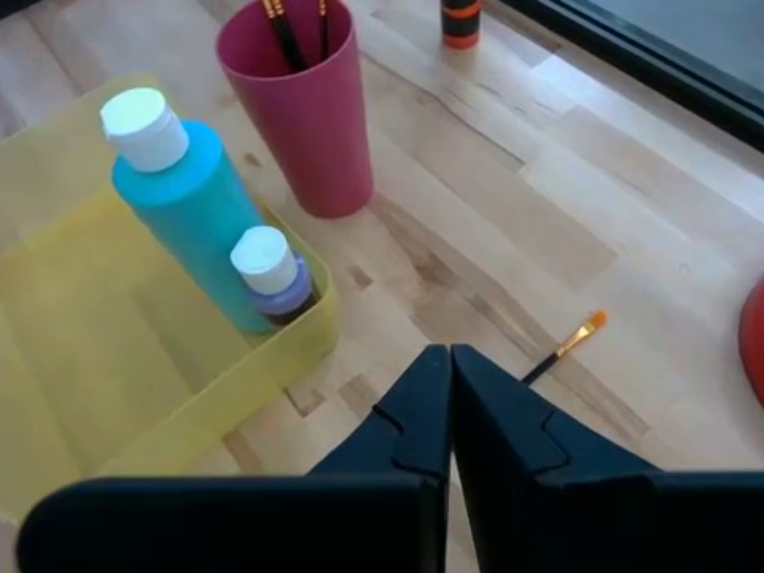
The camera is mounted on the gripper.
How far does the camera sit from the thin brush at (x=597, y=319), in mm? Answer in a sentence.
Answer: Seen from the camera, the thin brush at (x=597, y=319) lies at a depth of 314 mm.
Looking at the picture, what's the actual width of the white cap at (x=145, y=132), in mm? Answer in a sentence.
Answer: The width across the white cap at (x=145, y=132) works out to 26 mm.
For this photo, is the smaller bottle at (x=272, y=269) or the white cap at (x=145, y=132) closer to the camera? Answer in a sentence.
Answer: Of the two, the smaller bottle at (x=272, y=269) and the white cap at (x=145, y=132), the one nearest the camera is the white cap.
